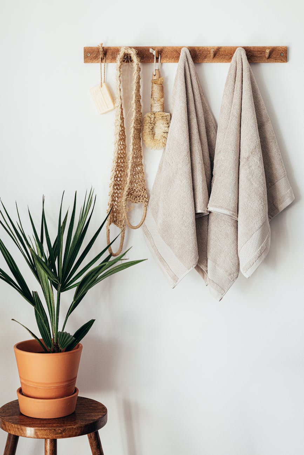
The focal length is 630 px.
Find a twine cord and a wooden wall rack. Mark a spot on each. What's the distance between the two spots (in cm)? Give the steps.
Twine cord: pixel (104, 59), depth ≈ 174.8 cm
Wooden wall rack: pixel (195, 54), depth ≈ 174.4 cm
Difference across the image ≈ 25.6 cm
Depth difference = 174.8 - 174.4 = 0.4 cm
Total distance = sqrt(difference across the image^2 + depth difference^2) = sqrt(25.6^2 + 0.4^2) = 25.6 cm
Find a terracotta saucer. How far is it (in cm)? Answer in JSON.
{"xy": [47, 406], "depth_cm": 153.2}
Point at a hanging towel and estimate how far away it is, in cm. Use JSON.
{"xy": [242, 182], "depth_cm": 163.6}
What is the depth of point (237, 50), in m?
1.715
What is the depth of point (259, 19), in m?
1.763
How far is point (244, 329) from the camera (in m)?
1.776
